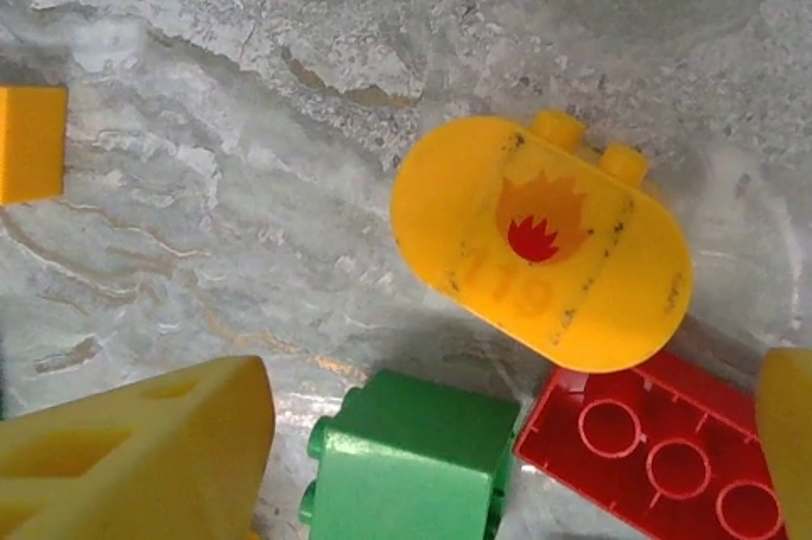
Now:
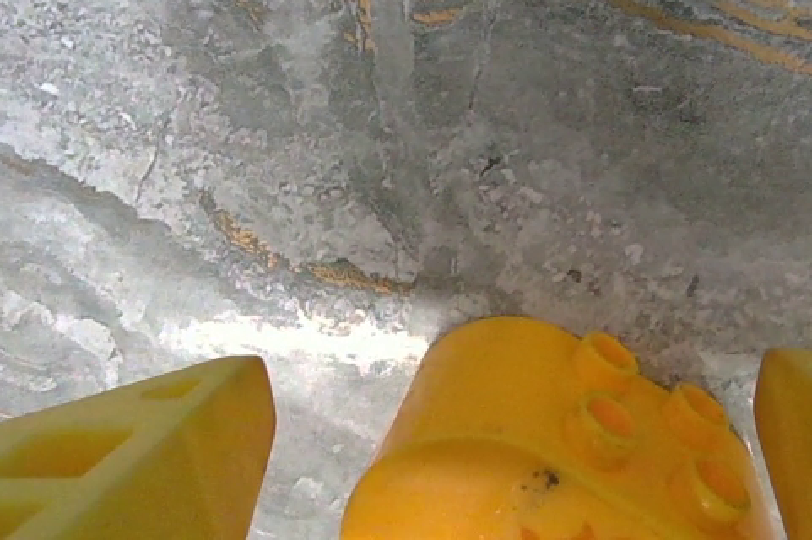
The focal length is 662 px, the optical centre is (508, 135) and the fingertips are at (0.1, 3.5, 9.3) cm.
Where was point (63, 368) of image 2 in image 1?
[179, 187]
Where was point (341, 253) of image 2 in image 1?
[372, 81]
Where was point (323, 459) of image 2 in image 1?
[356, 240]
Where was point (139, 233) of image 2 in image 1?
[240, 81]
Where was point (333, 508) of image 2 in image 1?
[362, 280]
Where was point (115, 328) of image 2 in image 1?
[218, 152]
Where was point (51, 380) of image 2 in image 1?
[170, 197]
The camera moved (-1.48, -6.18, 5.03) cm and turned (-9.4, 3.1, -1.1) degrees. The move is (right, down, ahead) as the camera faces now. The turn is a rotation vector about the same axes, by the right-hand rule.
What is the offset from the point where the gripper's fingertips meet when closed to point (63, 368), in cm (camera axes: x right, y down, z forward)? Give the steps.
In image 1: (179, 187)
Lens distortion: small
With the camera's turn undone = (179, 187) rotated by (9.4, -3.1, 1.1) degrees = (133, 71)
Shift in y = 71 - 368 = -297 px
Pixels from centre = 71 - 135 = -64 px
Depth = (focal length · move down - pixels from centre · move ahead) / shift = (662 · (-6.18) - (-64) · 5.03) / (-297) = (-4091.16 - (-321.92)) / (-297) = -3769.24 / (-297) = 12.7 cm
Right of the camera ≈ -8.7 cm
Down from the camera ≈ 4.5 cm
From the fingertips = (right, down, depth) - fingertips = (-8.7, 4.5, 12.7) - (0.1, 3.5, 9.3) = (-8.8, 1.0, 3.4) cm
Between the fingers? no
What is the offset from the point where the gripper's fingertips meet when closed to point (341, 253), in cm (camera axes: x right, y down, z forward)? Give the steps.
In image 1: (372, 81)
Lens distortion: small
With the camera's turn undone = (372, 81) rotated by (9.4, -3.1, 1.1) degrees = (332, -35)
Shift in y = -35 - 253 = -288 px
Pixels from centre = -35 - 135 = -170 px
Depth = (focal length · move down - pixels from centre · move ahead) / shift = (662 · (-6.18) - (-170) · 5.03) / (-288) = (-4091.16 - (-855.1)) / (-288) = -3236.06 / (-288) = 11.2 cm
Right of the camera = (x - centre x) · depth / focal length = (341 - 508) · 11.2 / 662 = -2.8 cm
Down from the camera = (y - centre y) · depth / focal length = (253 - 135) · 11.2 / 662 = 2.0 cm
From the fingertips = (right, down, depth) - fingertips = (-2.8, 2.0, 11.2) - (0.1, 3.5, 9.3) = (-2.9, -1.5, 1.9) cm
Between the fingers? no
